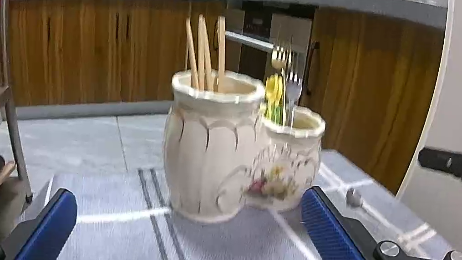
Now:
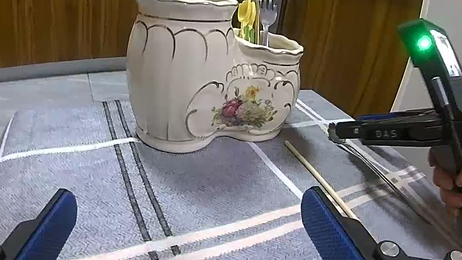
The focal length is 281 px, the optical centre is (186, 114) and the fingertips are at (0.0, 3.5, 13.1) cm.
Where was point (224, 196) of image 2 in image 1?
out of view
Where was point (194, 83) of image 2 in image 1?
[224, 169]
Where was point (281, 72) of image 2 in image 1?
[303, 152]
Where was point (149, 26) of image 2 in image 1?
[184, 118]
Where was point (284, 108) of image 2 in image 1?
[305, 182]
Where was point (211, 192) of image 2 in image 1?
out of view
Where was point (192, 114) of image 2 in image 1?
[222, 195]
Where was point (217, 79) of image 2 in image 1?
[245, 164]
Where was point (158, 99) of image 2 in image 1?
[192, 181]
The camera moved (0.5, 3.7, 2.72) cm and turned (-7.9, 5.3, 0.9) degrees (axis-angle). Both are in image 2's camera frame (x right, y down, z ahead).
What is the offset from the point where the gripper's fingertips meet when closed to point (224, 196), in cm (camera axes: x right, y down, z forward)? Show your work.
In image 1: out of view, so can't triangulate
Depth ≈ 20.7 cm
Right of the camera ≈ 2.9 cm
Down from the camera ≈ 6.3 cm
From the fingertips = (right, down, depth) - fingertips = (2.9, 6.3, 20.7) - (0.0, 3.5, 13.1) = (2.9, 2.8, 7.6) cm
Between the fingers? no
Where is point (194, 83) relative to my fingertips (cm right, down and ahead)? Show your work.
In image 1: (224, 169)
Lens distortion: small
With the camera's turn undone = (224, 169) rotated by (7.9, -5.3, -0.9) degrees = (198, 129)
Disparity in y = 129 - 83 = 46 px
Pixels from centre = 129 - 114 = 15 px
Depth = (focal length · move down - pixels from centre · move ahead) / disparity = (281 · 3.7 - 15 · 2.72) / 46 = (1039.7 - 40.8) / 46 = 998.9 / 46 = 21.7 cm
Right of the camera = (x - centre x) · depth / focal length = (194 - 186) · 21.7 / 281 = 0.6 cm
Down from the camera = (y - centre y) · depth / focal length = (83 - 114) · 21.7 / 281 = -2.4 cm
From the fingertips = (right, down, depth) - fingertips = (0.6, -2.4, 21.7) - (0.0, 3.5, 13.1) = (0.6, -5.9, 8.6) cm
Between the fingers? no
